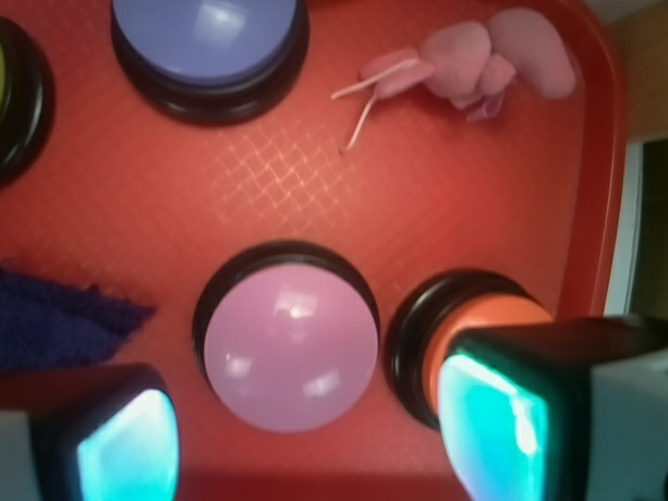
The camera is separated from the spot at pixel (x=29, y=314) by 5.4 inches.
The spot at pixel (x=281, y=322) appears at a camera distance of 5.5 inches.
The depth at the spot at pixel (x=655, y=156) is 8.8 inches.
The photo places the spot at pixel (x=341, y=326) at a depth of 5.7 inches.
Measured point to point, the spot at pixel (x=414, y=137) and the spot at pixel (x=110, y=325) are 6.7 inches apart.
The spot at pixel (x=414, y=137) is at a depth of 7.3 inches.
